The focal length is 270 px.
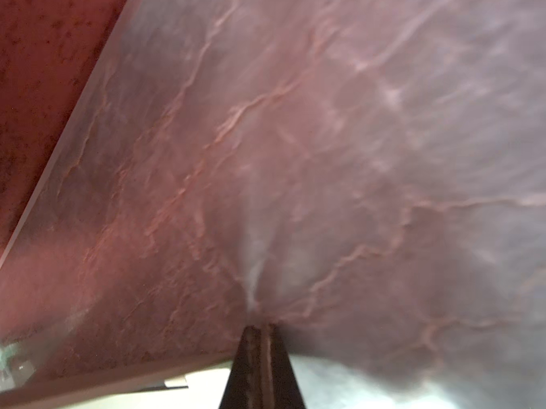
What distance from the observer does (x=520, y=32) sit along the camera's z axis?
5.9cm

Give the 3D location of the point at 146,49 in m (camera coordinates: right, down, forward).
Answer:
(-0.055, -0.063, 0.111)

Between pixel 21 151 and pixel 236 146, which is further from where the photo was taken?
pixel 21 151

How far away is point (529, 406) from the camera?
71 millimetres

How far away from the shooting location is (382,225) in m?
0.079

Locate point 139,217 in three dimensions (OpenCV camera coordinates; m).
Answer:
(-0.066, 0.005, 0.130)

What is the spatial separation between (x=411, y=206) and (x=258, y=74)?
6.0cm

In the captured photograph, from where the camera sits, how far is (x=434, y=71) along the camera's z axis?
2.63 inches

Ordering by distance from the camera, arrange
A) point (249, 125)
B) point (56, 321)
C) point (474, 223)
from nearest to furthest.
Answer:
1. point (474, 223)
2. point (249, 125)
3. point (56, 321)

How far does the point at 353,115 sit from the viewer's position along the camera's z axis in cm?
7.7

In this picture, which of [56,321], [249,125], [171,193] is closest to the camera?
[249,125]

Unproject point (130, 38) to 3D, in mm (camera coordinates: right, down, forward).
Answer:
(-64, -70, 114)

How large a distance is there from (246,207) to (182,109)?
46 millimetres

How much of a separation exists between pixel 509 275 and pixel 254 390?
66 mm

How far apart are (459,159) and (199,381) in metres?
0.120

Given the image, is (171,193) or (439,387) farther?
(171,193)

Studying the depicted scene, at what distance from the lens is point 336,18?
0.075 meters

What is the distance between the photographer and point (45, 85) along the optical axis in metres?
0.141

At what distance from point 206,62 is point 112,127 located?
6.6cm

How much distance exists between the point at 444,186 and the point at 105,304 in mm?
175

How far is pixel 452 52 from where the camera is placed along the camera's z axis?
0.212 feet

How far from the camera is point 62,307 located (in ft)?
0.610

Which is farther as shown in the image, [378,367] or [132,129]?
[132,129]
